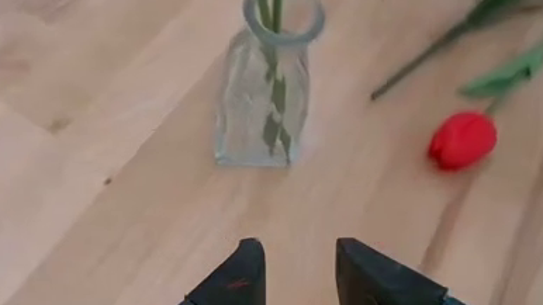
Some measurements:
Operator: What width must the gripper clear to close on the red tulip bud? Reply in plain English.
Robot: It measures about 4.6 centimeters.
